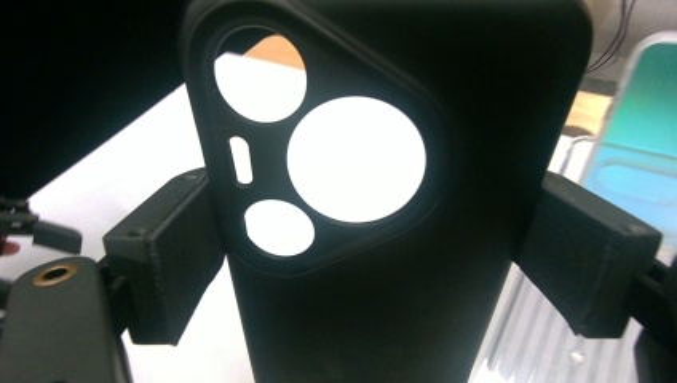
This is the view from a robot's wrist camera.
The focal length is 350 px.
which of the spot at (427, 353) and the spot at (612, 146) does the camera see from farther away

the spot at (612, 146)

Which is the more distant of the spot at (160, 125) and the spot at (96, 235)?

the spot at (160, 125)

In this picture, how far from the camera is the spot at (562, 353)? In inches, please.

roughly 8.9 inches

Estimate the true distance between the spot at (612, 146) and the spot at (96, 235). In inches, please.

roughly 20.1 inches

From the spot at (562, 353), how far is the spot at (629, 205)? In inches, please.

roughly 4.8 inches

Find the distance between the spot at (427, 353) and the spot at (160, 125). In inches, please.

roughly 21.3 inches

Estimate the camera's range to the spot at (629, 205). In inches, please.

roughly 10.1 inches

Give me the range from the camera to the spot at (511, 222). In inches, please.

roughly 3.2 inches

